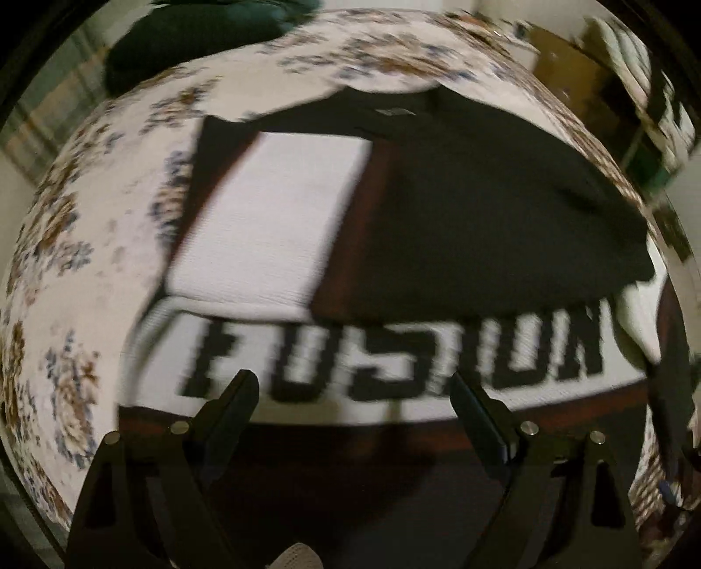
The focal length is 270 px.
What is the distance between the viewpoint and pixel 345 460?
16.0 cm

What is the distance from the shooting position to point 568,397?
0.154 m

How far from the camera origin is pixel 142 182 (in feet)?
0.920

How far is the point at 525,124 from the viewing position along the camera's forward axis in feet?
0.799

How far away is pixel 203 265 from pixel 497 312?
23.5 centimetres

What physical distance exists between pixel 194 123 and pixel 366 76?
0.297 m

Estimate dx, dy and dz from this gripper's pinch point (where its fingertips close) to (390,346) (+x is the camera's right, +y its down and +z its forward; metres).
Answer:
(0.027, 0.000, 0.054)

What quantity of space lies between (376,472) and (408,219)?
195 mm

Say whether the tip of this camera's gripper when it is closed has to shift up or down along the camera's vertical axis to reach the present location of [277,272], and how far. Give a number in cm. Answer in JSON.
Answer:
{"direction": "up", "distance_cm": 5.3}

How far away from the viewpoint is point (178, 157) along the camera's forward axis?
0.289 meters

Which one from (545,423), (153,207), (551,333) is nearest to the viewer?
(545,423)

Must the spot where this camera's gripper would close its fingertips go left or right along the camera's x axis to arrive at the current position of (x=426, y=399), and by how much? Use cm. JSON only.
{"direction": "right", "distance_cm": 5.2}

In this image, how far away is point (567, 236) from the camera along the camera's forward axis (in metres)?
0.196

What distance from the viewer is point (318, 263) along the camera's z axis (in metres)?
0.197

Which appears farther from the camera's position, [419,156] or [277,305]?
[419,156]

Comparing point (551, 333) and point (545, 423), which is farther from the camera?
point (551, 333)

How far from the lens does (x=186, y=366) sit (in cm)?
19.0

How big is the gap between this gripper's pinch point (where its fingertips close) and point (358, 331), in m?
0.062

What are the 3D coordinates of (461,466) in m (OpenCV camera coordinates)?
(0.077, 0.119, 0.150)

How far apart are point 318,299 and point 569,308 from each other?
212mm

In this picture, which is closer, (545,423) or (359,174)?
(545,423)

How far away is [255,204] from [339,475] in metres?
0.228

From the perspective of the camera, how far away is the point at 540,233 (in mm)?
199

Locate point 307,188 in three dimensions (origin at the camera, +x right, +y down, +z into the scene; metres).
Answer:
(-0.040, -0.097, 0.224)

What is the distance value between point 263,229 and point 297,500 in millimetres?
215

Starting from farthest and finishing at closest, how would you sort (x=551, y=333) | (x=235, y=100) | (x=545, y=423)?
1. (x=235, y=100)
2. (x=551, y=333)
3. (x=545, y=423)

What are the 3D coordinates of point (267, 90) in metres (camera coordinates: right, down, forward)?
(-0.144, -0.350, 0.339)
